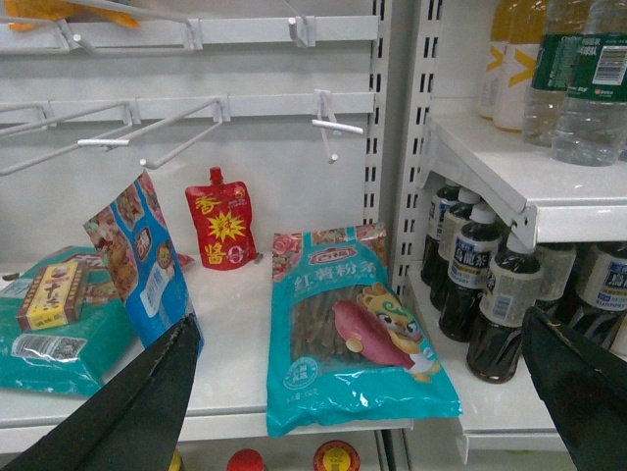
Given the gripper's current pointing direction, how far ahead of the fingertips is the dark tea bottle near (514, 275)?
Answer: 29.3 centimeters in the pointing direction.
Is the dark tea bottle near (514, 275) leftward or rightward of the gripper?
Answer: Going by the photo, right.
